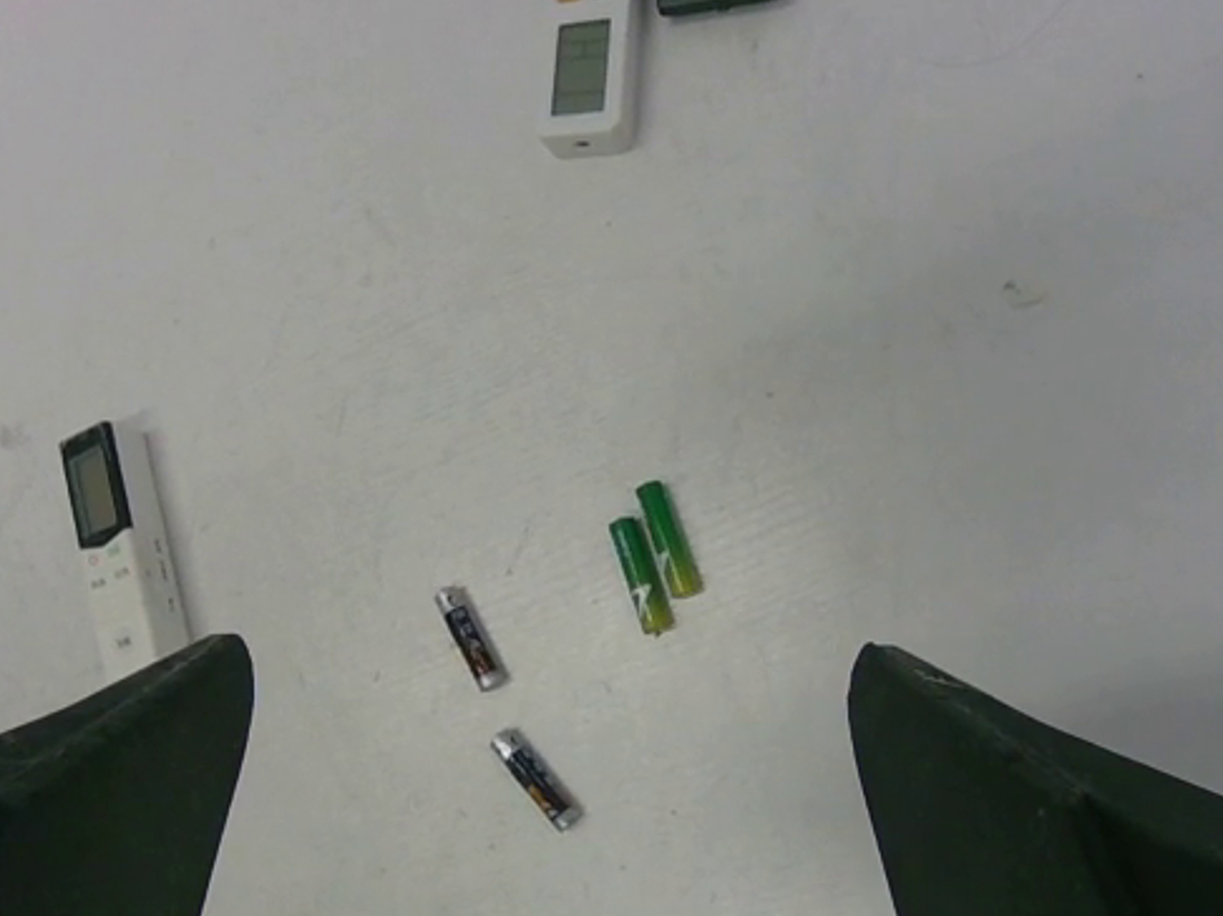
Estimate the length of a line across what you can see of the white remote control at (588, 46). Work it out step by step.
Real size ≈ 3.5 cm
Edge pixels: (549, 46), (637, 48)
Size in pixels = √((637 - 549)² + (48 - 46)²) = 88 px
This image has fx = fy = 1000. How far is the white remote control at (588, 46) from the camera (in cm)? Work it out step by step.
Distance = focal length × real size / size in pixels = 1000 × 3.5 / 88 = 39.8 cm
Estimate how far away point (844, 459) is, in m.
0.348
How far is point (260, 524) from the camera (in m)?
0.426
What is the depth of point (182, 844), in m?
0.122
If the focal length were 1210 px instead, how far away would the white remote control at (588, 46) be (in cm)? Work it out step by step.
Distance = focal length × real size / size in pixels = 1210 × 3.5 / 88 = 48.1 cm
